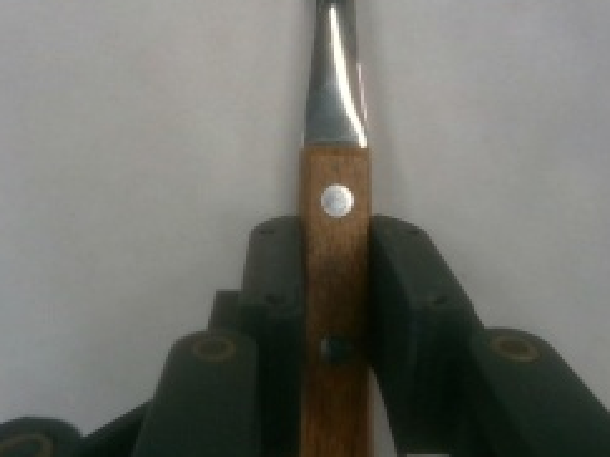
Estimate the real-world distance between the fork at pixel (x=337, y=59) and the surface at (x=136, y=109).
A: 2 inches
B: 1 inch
A: 2 inches
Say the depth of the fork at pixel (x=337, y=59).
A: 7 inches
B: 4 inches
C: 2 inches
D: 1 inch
B: 4 inches
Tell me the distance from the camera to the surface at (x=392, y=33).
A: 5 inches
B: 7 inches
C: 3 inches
A: 5 inches
